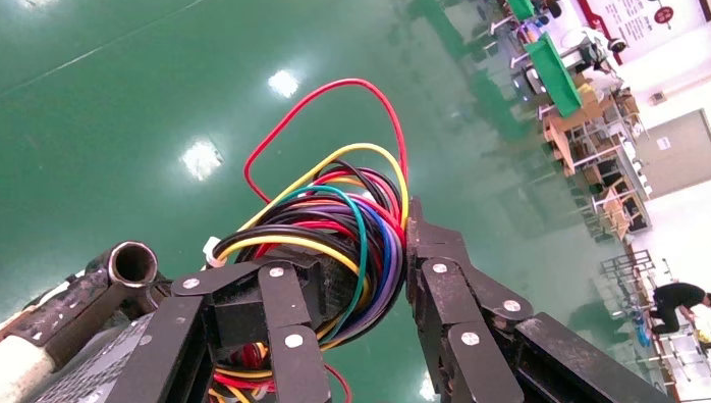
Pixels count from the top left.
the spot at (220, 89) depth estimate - 5.0 feet.
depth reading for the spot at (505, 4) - 15.2 feet.
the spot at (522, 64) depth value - 15.4 feet.
